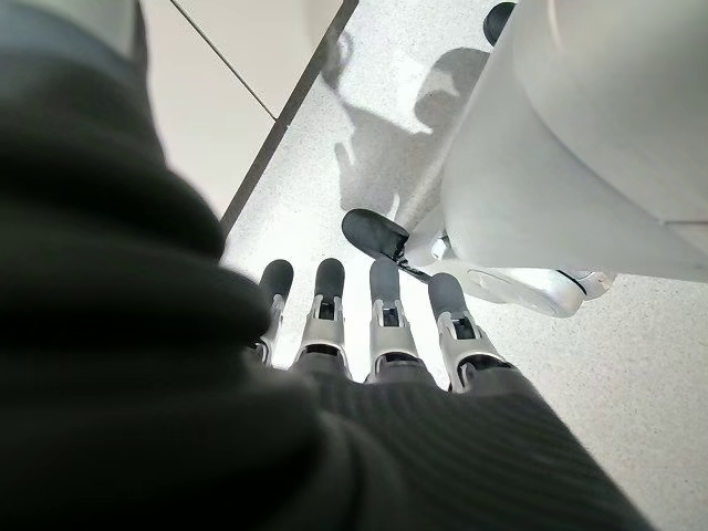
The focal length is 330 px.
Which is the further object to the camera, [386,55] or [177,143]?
[386,55]

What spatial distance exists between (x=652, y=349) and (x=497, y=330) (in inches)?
8.93

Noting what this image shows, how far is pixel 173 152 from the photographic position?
12.75 inches

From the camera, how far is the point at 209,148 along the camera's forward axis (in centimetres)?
36.7

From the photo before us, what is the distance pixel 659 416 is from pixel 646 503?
14.3 centimetres

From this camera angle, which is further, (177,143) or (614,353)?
(614,353)

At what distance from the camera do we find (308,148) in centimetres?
53.7

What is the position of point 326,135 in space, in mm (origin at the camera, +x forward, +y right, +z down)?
(531, 0, -217)

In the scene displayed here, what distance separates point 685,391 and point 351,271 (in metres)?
0.529

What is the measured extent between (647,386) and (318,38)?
68.7 centimetres

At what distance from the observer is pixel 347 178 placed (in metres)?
0.531

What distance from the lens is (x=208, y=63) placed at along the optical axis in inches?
11.94

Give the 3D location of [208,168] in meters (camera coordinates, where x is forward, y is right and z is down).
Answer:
(0.384, -0.138, -0.118)

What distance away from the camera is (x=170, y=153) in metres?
0.322

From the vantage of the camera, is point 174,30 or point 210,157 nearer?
point 174,30

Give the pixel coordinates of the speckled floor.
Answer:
(618, 377)

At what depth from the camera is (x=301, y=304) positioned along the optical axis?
0.553 meters

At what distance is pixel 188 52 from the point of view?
278 millimetres
